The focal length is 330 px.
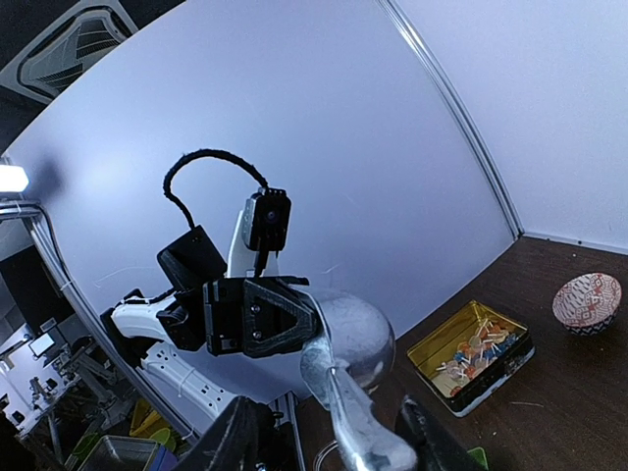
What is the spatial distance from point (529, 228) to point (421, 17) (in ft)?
1.94

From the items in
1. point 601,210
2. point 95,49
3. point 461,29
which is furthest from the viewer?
point 95,49

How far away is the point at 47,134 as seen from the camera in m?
0.59

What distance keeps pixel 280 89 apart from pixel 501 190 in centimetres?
60.1

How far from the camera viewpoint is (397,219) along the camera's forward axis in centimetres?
74.8

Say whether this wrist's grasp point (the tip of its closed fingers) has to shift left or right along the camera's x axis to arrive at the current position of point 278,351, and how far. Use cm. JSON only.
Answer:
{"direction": "left", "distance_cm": 3.2}

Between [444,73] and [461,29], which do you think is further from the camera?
[444,73]

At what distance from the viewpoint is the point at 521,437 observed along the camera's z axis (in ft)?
1.06

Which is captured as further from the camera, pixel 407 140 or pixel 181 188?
pixel 407 140

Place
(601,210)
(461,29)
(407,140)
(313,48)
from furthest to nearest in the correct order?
1. (407,140)
2. (313,48)
3. (461,29)
4. (601,210)

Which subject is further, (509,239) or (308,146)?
(509,239)

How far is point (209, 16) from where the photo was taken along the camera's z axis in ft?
2.04

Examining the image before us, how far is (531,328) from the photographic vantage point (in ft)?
1.58

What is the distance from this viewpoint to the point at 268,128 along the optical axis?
678 mm

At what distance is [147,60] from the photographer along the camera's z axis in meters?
0.61

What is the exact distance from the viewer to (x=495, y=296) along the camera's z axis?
2.042 feet

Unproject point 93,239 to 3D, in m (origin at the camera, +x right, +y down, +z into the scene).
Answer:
(-0.512, 0.015, 0.640)

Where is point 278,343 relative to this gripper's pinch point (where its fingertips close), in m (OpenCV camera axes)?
(-0.031, 0.026, 0.142)

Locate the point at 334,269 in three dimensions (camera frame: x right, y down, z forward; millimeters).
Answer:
(34, 80, 737)

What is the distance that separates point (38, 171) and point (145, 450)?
0.76m

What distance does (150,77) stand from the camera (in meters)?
0.62

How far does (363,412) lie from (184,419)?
835mm

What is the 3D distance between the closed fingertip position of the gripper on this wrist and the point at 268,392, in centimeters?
74.7

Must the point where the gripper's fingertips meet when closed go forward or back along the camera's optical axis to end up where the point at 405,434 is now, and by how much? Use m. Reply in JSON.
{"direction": "back", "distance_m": 0.018}

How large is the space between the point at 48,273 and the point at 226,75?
27.32 inches

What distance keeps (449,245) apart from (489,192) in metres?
0.18

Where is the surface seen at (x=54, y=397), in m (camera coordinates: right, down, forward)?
(-2.992, 1.863, 2.611)
